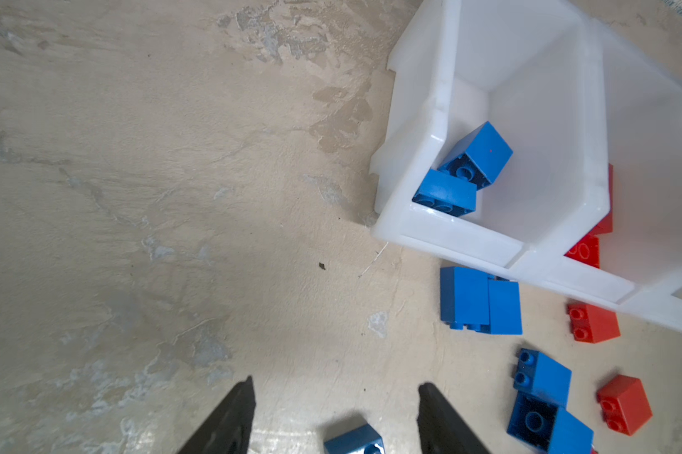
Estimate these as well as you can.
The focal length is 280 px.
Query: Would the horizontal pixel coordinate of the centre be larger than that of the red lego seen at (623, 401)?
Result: no
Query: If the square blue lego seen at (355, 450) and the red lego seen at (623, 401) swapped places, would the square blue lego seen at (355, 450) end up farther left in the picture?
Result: no
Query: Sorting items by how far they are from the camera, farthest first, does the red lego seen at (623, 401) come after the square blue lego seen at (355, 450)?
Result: no
